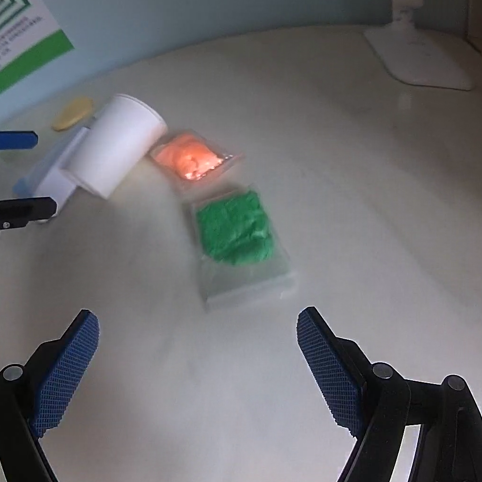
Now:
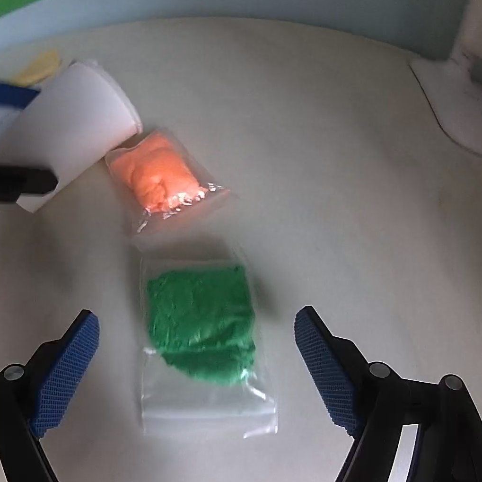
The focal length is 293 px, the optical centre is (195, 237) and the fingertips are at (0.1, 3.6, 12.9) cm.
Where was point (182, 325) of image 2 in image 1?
[223, 232]
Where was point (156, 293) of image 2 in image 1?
[203, 217]
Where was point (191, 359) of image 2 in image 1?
[232, 252]
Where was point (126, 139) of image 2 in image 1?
[163, 140]
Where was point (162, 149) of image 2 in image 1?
[189, 141]
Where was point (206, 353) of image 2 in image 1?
[241, 245]
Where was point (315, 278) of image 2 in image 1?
[306, 192]
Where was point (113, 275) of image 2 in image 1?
[172, 223]
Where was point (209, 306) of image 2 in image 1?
[237, 215]
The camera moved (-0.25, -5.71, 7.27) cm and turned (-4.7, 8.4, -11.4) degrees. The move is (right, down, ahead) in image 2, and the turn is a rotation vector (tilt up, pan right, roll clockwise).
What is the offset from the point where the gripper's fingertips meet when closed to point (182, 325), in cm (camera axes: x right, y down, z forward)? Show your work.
In image 1: (223, 232)
Lens distortion: small
Corrected for the turn = (223, 232) rotated by (4.7, -8.4, 11.4) degrees = (183, 209)
Shift in y = 209 - 325 = -116 px
Pixels from centre = 209 - 237 = -28 px
Depth = (focal length × move down - pixels from centre × move ahead) / shift = (293 × (-5.71) - (-28) × 7.27) / (-116) = (-1673.03 - (-203.56)) / (-116) = -1469.47 / (-116) = 12.7 cm
Right of the camera ≈ -0.6 cm
Down from the camera ≈ 4.0 cm
From the fingertips = (right, down, depth) - fingertips = (-0.6, 4.0, 12.7) - (0.1, 3.6, 12.9) = (-0.7, 0.4, -0.2) cm
Would the fingertips close on that exact spot? yes
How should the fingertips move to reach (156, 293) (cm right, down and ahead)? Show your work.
In image 1: (203, 217)
Lens distortion: small
Corrected for the turn = (203, 217) rotated by (4.7, -8.4, 11.4) degrees = (166, 190)
Shift in y = 190 - 293 = -103 px
Pixels from centre = 190 - 237 = -47 px
Depth = (focal length × move down - pixels from centre × move ahead) / shift = (293 × (-5.71) - (-47) × 7.27) / (-103) = (-1673.03 - (-341.69)) / (-103) = -1331.34 / (-103) = 12.9 cm
Right of the camera = (x - centre x) × depth / focal length = (156 - 195) × 12.9 / 293 = -1.7 cm
Down from the camera = (y - centre y) × depth / focal length = (293 - 237) × 12.9 / 293 = 2.5 cm
From the fingertips = (right, down, depth) - fingertips = (-1.7, 2.5, 12.9) - (0.1, 3.6, 12.9) = (-1.8, -1.1, 0.0) cm
Would the fingertips close on that exact spot? maybe
